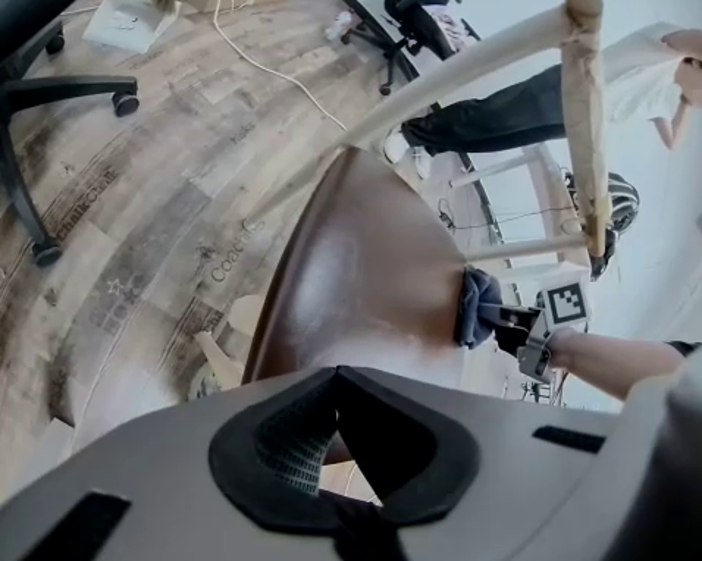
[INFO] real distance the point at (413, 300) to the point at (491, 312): 17.8 centimetres
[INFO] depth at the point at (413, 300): 27.6 centimetres
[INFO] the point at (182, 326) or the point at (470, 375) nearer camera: the point at (182, 326)
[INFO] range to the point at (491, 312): 34.7 centimetres
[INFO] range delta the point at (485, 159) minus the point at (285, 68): 115.4 centimetres
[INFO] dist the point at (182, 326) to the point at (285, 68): 95.7 centimetres
